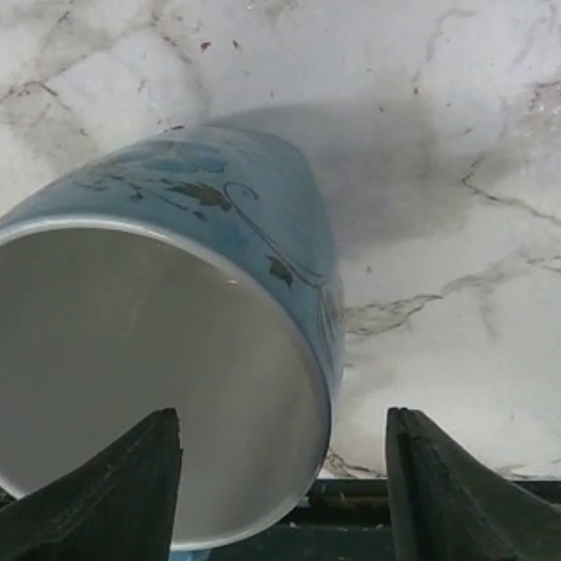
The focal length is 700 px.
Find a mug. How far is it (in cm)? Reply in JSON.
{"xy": [162, 278], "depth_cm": 21.8}
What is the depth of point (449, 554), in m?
0.085
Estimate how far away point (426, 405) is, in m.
0.257
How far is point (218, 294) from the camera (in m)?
0.230
